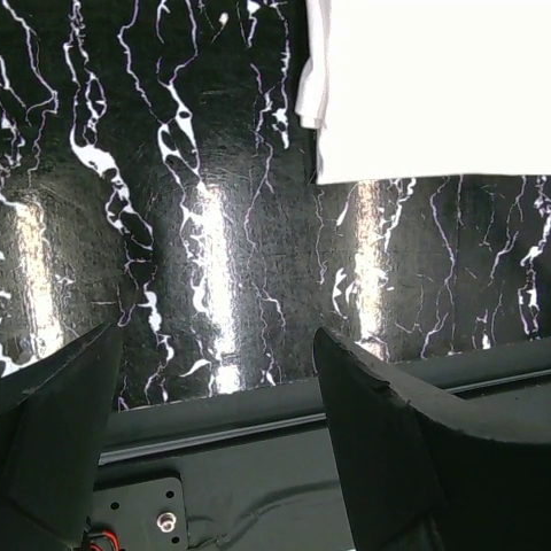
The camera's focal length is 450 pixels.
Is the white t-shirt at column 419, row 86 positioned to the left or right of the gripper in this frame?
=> Right
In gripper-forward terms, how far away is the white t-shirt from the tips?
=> About 22.5 cm
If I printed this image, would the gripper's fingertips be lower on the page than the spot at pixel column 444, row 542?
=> No
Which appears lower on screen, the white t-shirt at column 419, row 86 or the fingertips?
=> The fingertips
